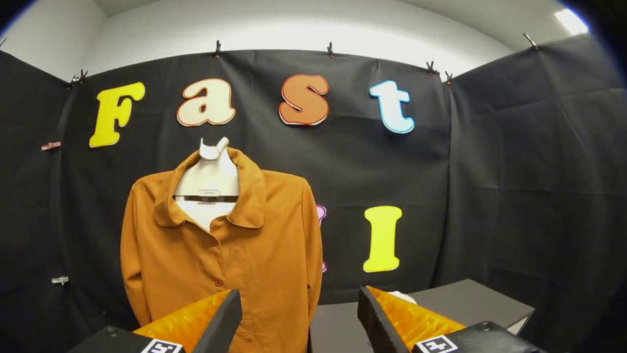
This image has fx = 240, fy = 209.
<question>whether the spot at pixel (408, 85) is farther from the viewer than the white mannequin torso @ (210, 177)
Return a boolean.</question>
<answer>True</answer>
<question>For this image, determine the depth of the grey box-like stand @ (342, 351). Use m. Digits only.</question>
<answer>0.330</answer>
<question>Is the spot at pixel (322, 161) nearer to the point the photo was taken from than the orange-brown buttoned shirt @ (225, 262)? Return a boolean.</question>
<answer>False</answer>
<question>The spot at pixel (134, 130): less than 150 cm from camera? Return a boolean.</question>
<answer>True</answer>
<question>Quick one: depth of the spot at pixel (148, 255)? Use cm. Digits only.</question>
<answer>36.8</answer>
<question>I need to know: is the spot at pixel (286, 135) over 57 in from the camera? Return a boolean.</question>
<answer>False</answer>
